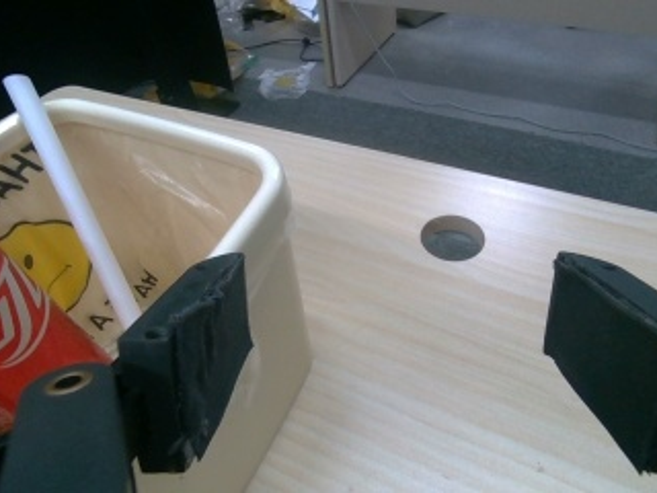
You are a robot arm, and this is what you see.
Compare the depth of point (452, 101) and point (563, 342). Which is farther? -> Point (452, 101), by depth.
Camera distance of point (467, 134) (metres)? -> 1.48 meters, roughly.
Say the depth of point (155, 72). In metres, please. -> Somewhere near 1.51 meters.
Please report the distance between the lens and point (64, 29). In metres, please. -> Close to 1.26 meters.
Tell me the distance from the viewpoint to point (610, 220). In metres, please. -> Close to 0.34 meters.
